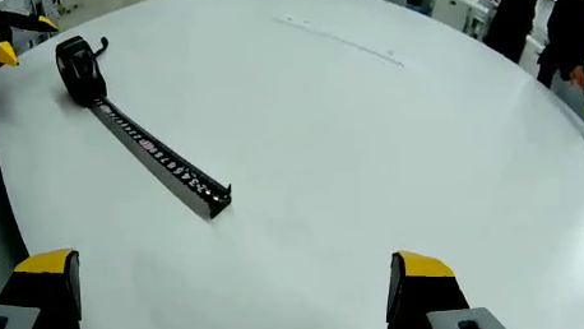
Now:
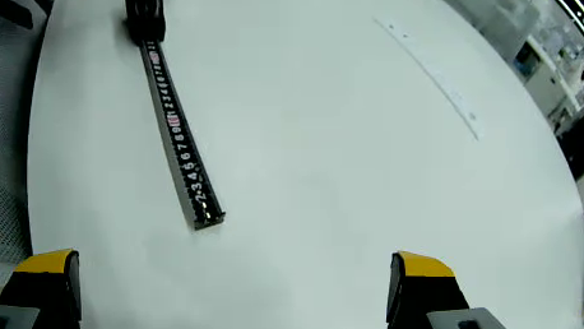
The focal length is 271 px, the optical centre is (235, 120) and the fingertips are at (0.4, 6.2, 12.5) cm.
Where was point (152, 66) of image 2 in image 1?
[107, 116]
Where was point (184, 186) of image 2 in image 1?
[184, 187]
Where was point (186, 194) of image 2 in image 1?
[190, 192]
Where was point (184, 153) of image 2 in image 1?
[169, 163]
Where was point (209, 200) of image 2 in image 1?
[211, 186]
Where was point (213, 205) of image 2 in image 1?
[216, 188]
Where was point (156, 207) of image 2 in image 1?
[164, 217]
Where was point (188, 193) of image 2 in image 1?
[190, 190]
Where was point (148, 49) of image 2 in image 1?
[97, 104]
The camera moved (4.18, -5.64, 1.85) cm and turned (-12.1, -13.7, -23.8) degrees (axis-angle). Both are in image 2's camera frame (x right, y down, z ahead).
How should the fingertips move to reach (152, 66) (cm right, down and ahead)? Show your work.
In image 1: (107, 116)
Lens distortion: too large to triangulate
Estimated depth ~ 29.7 cm
Right of the camera ~ -9.5 cm
Down from the camera ~ -6.2 cm
From the fingertips = (right, down, depth) - fingertips = (-9.5, -6.2, 29.7) - (0.4, 6.2, 12.5) = (-9.9, -12.4, 17.2) cm
If I closed now, would that point be between the fingertips? no
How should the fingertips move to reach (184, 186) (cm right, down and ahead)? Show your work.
In image 1: (184, 187)
Lens distortion: small
Without the rotation = (184, 187) rotated by (12.1, 13.7, 23.8) degrees = (238, 117)
Disparity in y = 117 - 186 = -69 px
Pixels from centre = 117 - 120 = -3 px
Depth = (focal length * move down - pixels from centre * move ahead) / disparity = (271 * (-5.64) - (-3) * 1.85) / (-69) = (-1528.44 - (-5.55)) / (-69) = -1522.89 / (-69) = 22.1 cm
Right of the camera ~ -4.3 cm
Down from the camera ~ 5.6 cm
From the fingertips = (right, down, depth) - fingertips = (-4.3, 5.6, 22.1) - (0.4, 6.2, 12.5) = (-4.7, -0.6, 9.6) cm
If I closed now, would that point be between the fingertips? no
